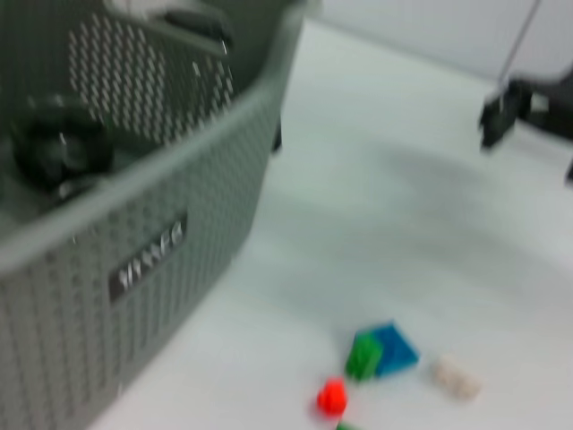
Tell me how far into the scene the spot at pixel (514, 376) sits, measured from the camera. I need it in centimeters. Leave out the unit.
37.3
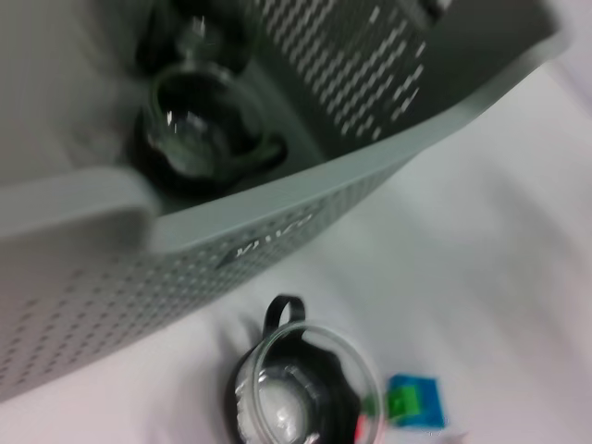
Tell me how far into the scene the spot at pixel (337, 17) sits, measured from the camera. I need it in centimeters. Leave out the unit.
37.5
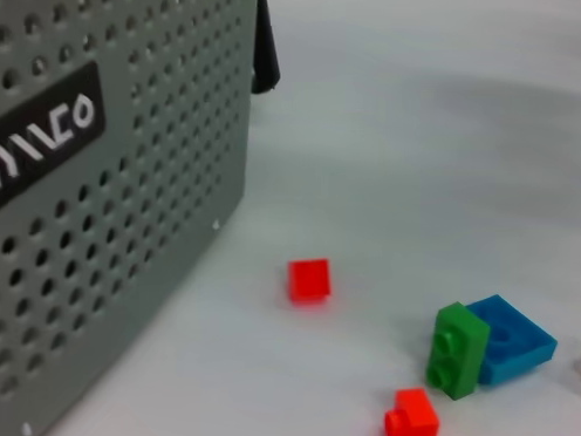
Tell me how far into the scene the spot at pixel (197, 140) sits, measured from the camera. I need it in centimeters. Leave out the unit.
27.0
